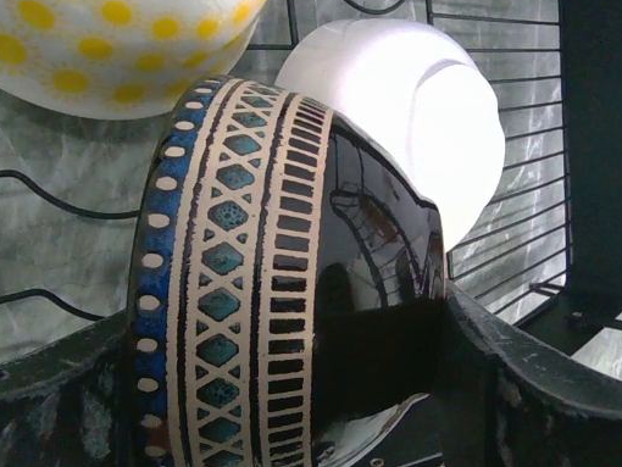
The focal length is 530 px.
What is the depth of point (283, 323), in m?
0.093
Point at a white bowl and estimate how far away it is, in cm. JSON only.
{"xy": [381, 68], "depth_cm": 18.4}
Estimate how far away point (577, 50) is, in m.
0.361
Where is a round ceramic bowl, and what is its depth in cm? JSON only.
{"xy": [288, 288], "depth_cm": 9.4}
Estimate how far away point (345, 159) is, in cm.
10.7
